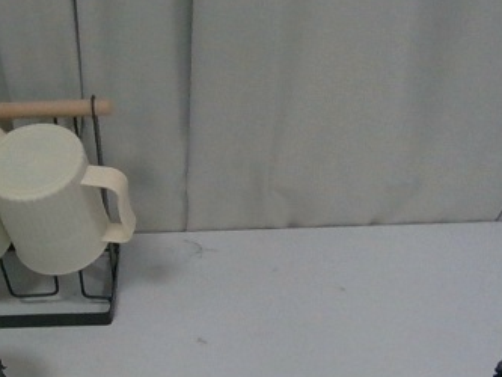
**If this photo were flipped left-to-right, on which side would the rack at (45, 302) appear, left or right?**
right

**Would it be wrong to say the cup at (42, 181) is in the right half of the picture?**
yes

